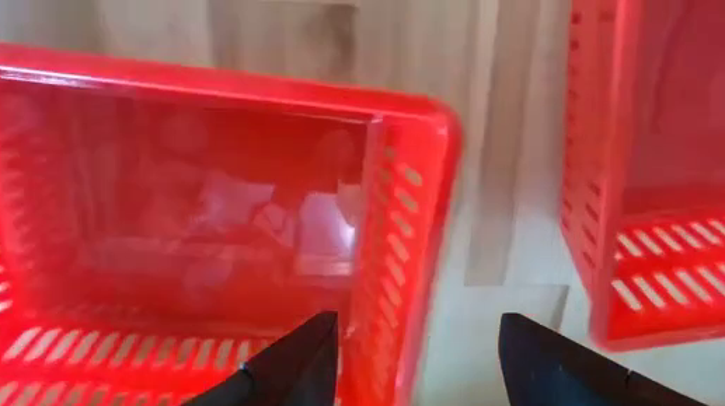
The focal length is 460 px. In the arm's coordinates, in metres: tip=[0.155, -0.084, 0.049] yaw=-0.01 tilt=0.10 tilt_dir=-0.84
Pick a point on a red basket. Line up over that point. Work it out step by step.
Red basket: pixel (181, 205)
Where the gripper would land: (401, 233)
Offset right in the image ≈ -0.078 m
Offset up in the image ≈ 0.013 m
Image right, in the arm's axes = (cos(yaw), sin(yaw)) = (cos(-0.01), sin(-0.01)) = (1.000, -0.010)
Image up, in the arm's axes = (-sin(yaw), cos(yaw)) = (0.010, 1.000)
Move = offset right · image right + offset up · image up = -0.078 · (1.000, -0.010) + 0.013 · (0.010, 1.000) = (-0.078, 0.014) m
Goal = tip + move = (0.155, -0.084) + (-0.078, 0.014) = (0.077, -0.070) m
Length of the move = √((-0.078)² + 0.014²) = 0.079 m
Lined up to begin with (within 0.02 m)? 0.079 ≥ 0.02, so no
